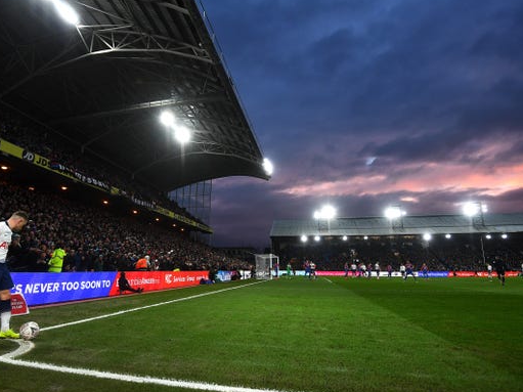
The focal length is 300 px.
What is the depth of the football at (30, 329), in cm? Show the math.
Edge pixels: (19, 330), (39, 330)
True span ≈ 33.1 cm
Apparent span = 39 - 19 = 20 px
Distance from the camera = focal length · true span / apparent span = 300 · 33.1 / 20 = 496.5 cm
